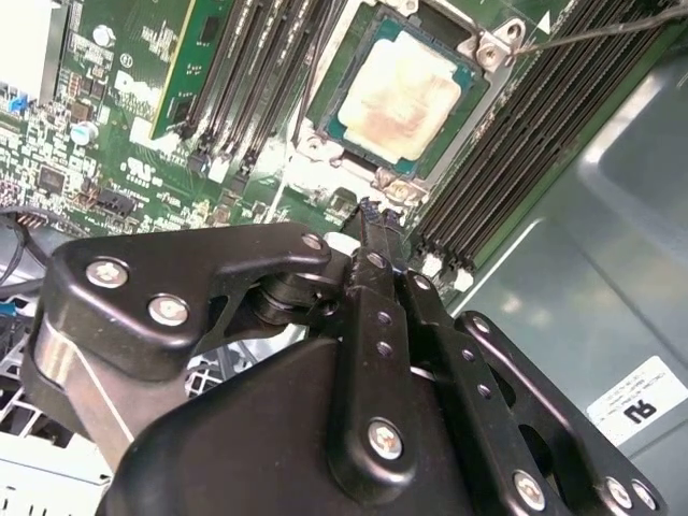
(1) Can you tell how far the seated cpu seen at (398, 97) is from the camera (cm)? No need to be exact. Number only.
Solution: 18
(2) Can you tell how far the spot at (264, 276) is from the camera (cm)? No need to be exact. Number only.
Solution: 11
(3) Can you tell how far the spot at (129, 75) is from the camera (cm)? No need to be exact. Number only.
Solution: 18
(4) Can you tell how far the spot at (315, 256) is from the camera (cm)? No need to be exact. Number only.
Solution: 11
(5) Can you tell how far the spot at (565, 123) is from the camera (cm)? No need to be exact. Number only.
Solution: 20
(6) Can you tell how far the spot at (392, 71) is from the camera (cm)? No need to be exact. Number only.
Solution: 18
